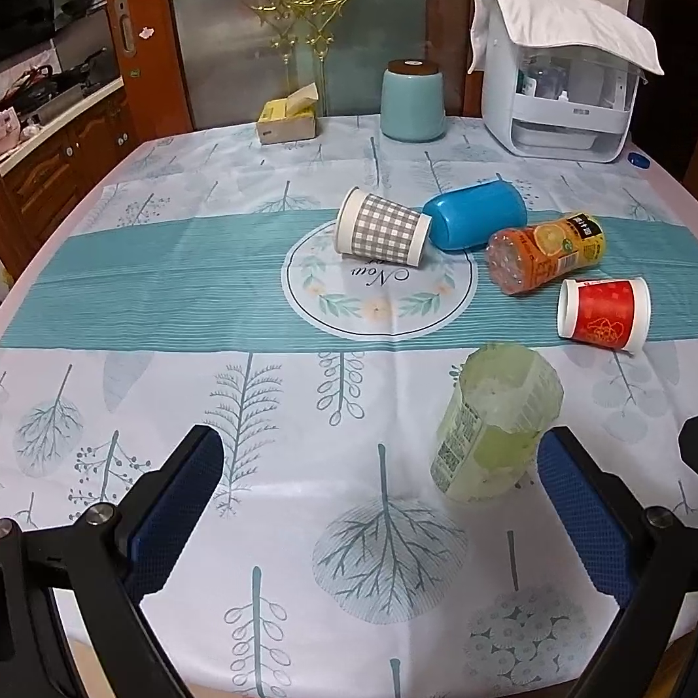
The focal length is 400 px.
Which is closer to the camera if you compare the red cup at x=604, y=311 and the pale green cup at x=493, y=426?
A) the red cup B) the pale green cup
B) the pale green cup

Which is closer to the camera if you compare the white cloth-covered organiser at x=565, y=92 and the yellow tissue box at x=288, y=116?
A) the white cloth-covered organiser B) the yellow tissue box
A) the white cloth-covered organiser

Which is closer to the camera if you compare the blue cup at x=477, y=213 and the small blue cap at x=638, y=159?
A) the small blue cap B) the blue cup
B) the blue cup

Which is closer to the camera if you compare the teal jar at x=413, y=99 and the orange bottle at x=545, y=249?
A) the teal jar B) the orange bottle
B) the orange bottle

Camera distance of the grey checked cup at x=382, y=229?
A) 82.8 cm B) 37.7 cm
B) 37.7 cm

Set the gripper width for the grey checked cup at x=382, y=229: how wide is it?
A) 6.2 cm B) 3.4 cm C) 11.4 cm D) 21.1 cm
A) 6.2 cm

